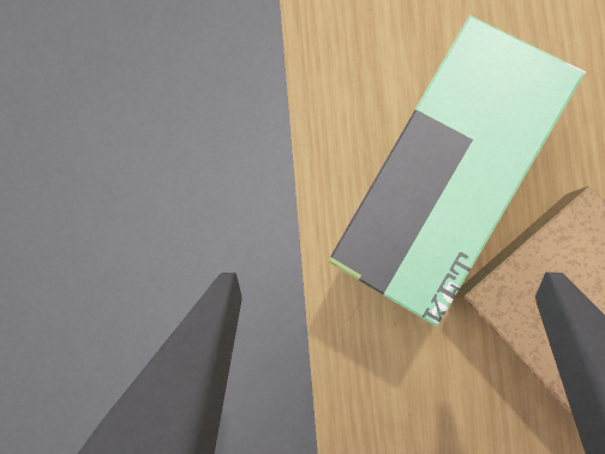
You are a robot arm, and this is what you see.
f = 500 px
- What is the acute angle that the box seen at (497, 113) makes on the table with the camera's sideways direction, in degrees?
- 60°.
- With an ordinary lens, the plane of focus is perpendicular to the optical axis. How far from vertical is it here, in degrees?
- 78°.
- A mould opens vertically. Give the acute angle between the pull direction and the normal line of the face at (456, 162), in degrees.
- 0°.
